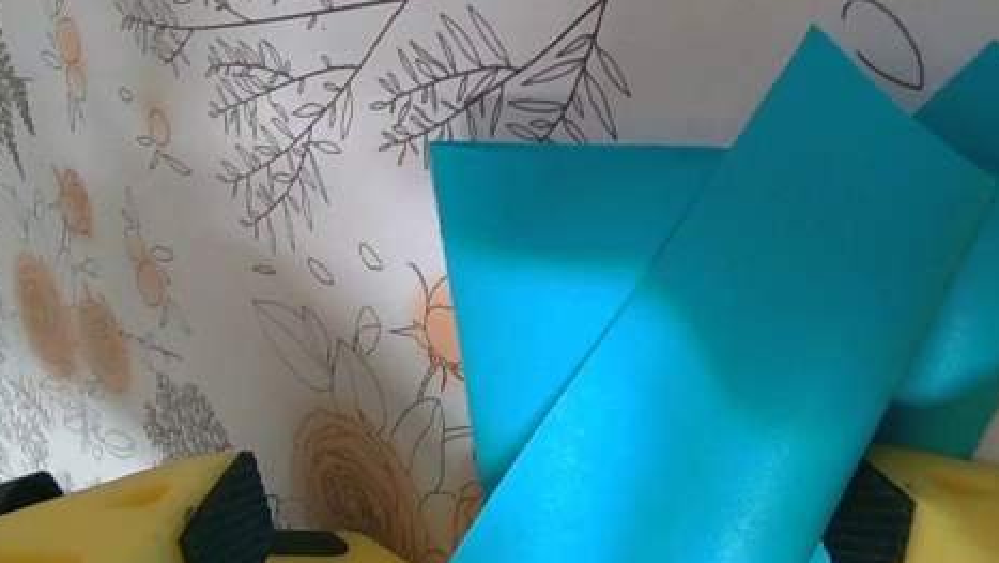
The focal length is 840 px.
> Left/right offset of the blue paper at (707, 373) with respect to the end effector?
Right by 17 millimeters
